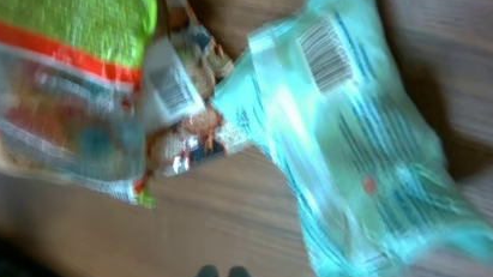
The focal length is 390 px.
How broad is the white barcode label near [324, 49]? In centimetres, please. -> 1.3
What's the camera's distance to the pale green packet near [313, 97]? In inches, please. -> 5.6
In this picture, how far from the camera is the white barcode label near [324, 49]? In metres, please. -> 0.139
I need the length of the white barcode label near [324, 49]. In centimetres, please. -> 2.3
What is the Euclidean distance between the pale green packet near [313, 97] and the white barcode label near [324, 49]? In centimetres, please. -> 1.7
